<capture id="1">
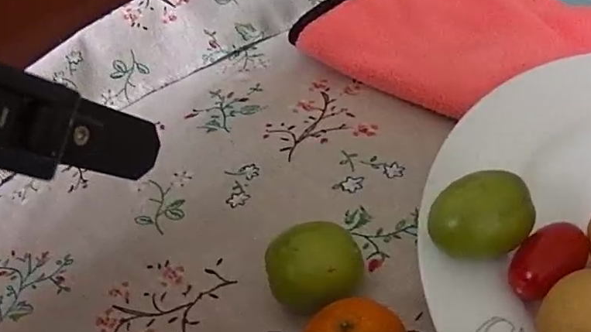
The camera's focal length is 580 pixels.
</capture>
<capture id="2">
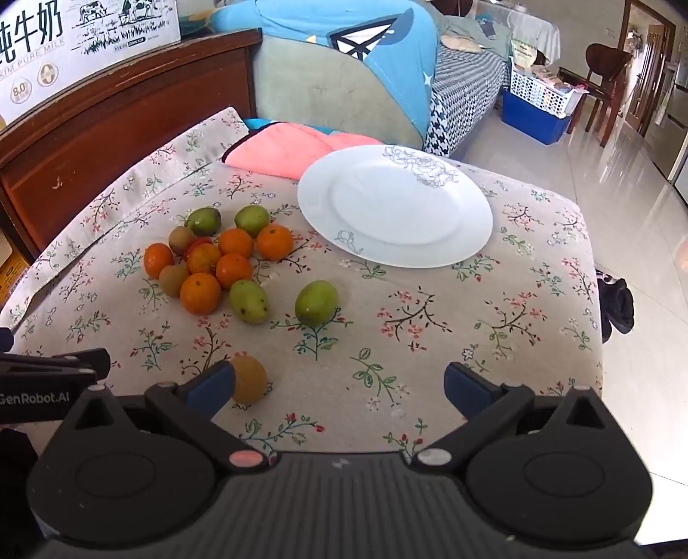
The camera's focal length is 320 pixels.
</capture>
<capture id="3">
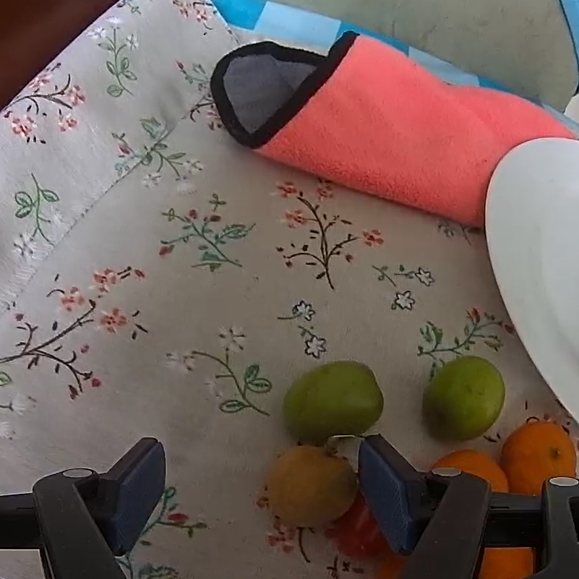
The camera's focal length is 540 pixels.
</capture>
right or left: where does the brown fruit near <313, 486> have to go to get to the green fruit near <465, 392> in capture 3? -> right
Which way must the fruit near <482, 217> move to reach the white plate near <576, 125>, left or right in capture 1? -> right
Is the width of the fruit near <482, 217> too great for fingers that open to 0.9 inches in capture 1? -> Yes.
